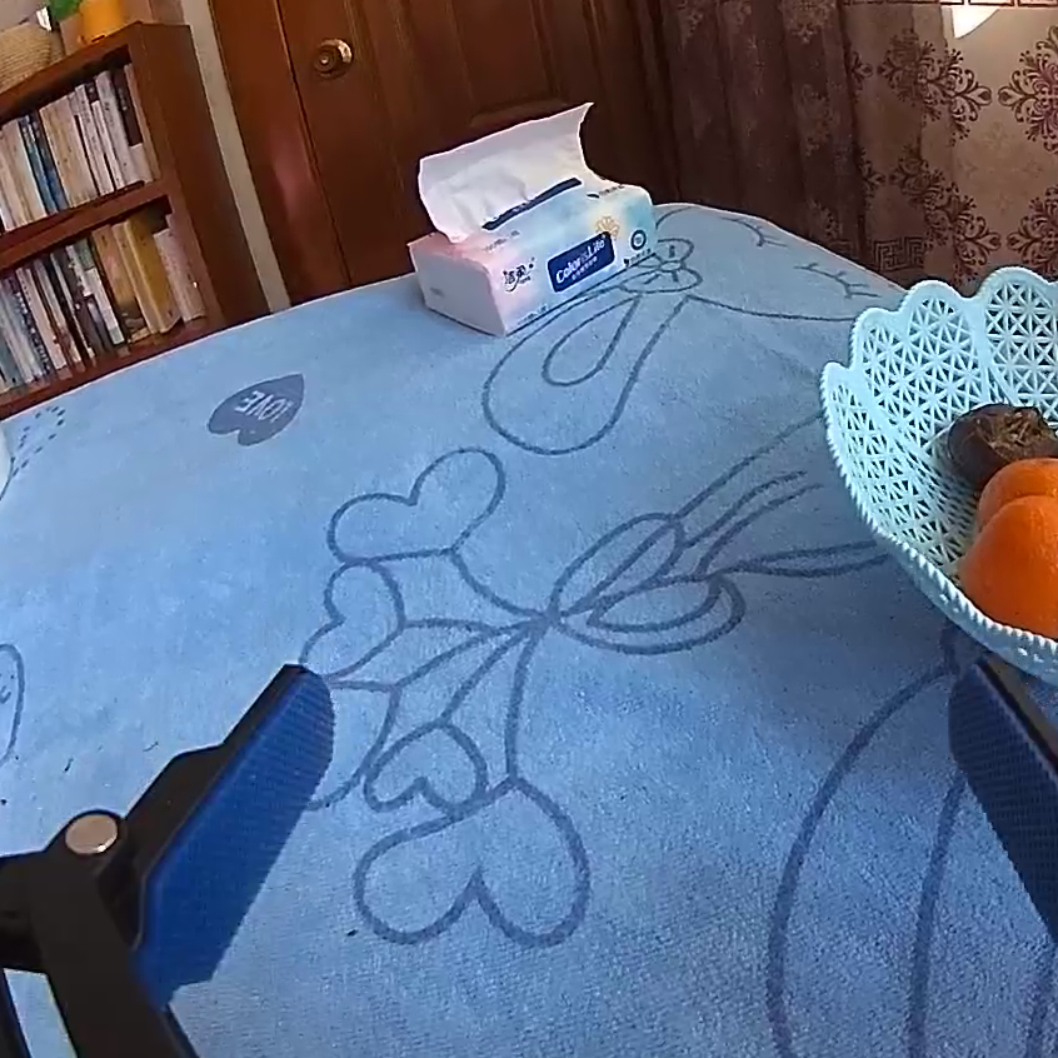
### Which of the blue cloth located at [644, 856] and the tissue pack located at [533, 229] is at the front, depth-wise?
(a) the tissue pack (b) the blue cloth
b

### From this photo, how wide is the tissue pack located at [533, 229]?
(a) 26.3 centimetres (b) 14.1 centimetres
b

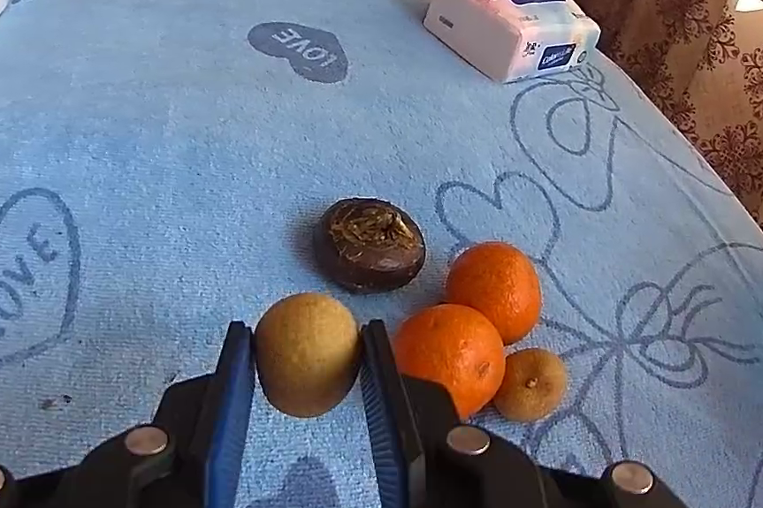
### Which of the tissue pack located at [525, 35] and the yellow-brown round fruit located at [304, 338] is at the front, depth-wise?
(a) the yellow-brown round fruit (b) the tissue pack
a

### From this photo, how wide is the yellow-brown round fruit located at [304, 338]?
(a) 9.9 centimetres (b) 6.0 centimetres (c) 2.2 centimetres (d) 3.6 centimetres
c

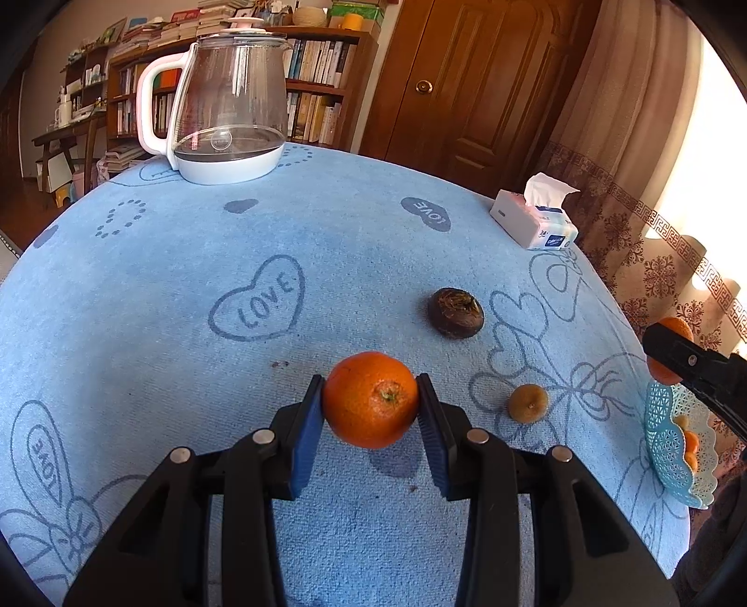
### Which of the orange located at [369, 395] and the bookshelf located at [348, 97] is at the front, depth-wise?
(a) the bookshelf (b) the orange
b

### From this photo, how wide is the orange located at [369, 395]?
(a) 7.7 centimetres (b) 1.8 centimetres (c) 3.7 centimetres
c

